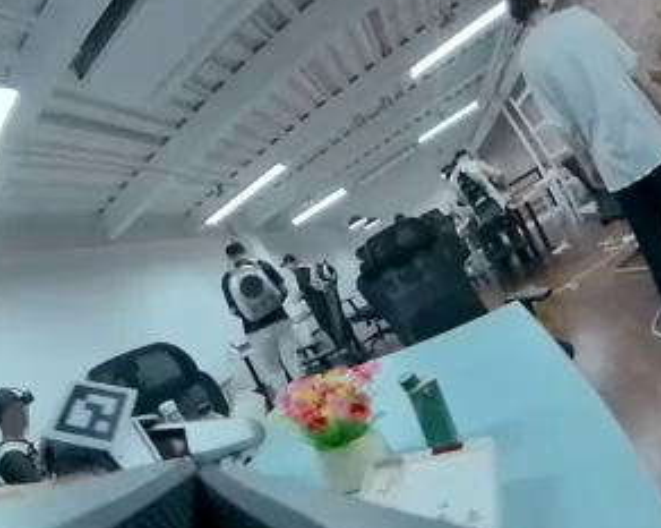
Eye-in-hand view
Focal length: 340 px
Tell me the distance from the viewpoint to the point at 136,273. About 351.7 centimetres.
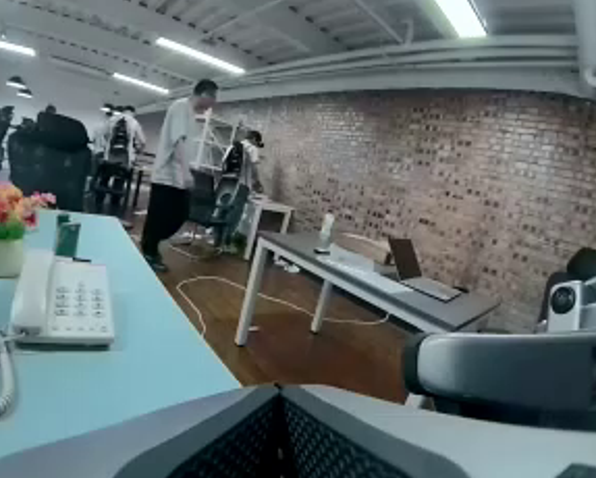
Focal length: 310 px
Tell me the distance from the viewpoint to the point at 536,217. About 222.1 centimetres.
